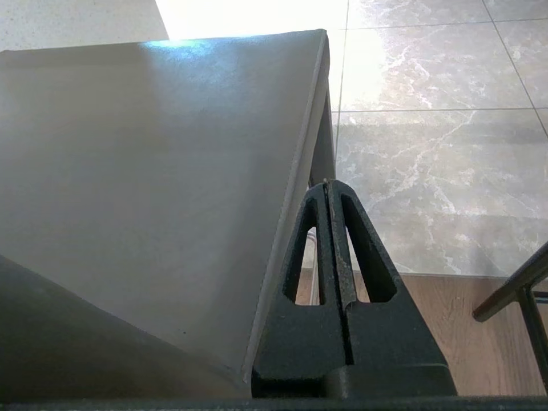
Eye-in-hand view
closer to camera (the grey seat near x=131, y=154 vs the surface at x=258, y=276) = surface at x=258, y=276
camera-to-surface at x=418, y=270 distance (mm) = 825
the surface at x=389, y=86 z distance from camera (mm) = 1295
